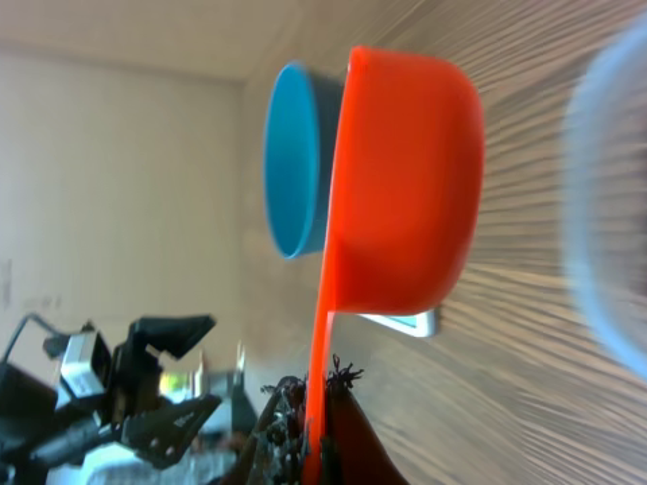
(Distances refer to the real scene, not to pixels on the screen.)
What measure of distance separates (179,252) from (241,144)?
0.312 metres

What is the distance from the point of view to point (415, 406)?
0.386 m

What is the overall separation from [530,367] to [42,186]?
3.363 ft

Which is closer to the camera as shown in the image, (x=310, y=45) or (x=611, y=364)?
(x=611, y=364)

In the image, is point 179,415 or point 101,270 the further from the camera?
point 101,270

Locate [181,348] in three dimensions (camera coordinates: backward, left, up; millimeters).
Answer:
(-479, 155, -116)

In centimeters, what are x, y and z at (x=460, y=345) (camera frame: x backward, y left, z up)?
(-32.6, -10.2, -7.7)

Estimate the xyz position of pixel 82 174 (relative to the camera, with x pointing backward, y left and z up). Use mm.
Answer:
(-978, 540, 153)

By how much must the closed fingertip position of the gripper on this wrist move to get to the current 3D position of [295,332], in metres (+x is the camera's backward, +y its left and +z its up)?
(-0.627, 0.045, -0.113)

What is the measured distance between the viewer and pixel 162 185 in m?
1.050

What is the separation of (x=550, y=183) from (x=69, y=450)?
476mm

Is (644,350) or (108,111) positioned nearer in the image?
(644,350)

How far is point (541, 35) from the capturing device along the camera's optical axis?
0.253m

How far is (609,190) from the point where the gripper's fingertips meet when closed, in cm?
19.6

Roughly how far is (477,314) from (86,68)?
100.4 cm

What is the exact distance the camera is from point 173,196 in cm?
106.2

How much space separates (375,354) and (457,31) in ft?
1.017

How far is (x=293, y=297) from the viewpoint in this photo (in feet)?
2.420

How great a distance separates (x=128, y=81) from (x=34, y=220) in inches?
14.66

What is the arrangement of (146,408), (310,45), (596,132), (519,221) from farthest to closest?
(310,45) → (146,408) → (519,221) → (596,132)

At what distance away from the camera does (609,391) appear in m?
0.216

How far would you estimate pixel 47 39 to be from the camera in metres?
0.860

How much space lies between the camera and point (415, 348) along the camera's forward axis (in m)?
0.385

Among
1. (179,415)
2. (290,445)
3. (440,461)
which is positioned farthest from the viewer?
(179,415)

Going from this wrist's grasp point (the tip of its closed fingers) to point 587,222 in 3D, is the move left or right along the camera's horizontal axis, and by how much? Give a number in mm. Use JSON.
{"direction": "right", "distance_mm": 138}

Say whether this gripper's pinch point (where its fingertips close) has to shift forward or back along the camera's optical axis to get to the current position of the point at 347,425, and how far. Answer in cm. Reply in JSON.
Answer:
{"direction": "back", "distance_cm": 2.6}

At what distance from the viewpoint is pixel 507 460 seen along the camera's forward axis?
28.1cm
